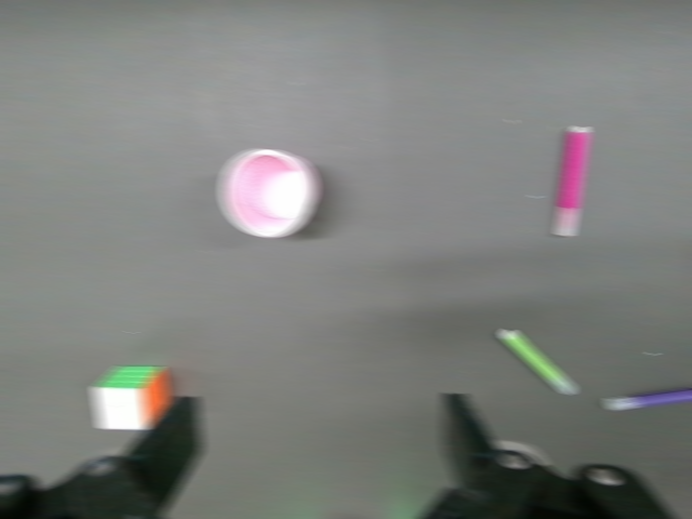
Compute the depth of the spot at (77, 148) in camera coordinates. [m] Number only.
0.514
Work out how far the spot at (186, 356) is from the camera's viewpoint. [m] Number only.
0.581
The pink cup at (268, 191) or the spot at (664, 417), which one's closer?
pink cup at (268, 191)
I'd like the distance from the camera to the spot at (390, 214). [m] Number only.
0.534
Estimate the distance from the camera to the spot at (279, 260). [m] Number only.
0.548
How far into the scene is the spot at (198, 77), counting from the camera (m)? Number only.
0.494
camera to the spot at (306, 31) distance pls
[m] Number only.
0.483
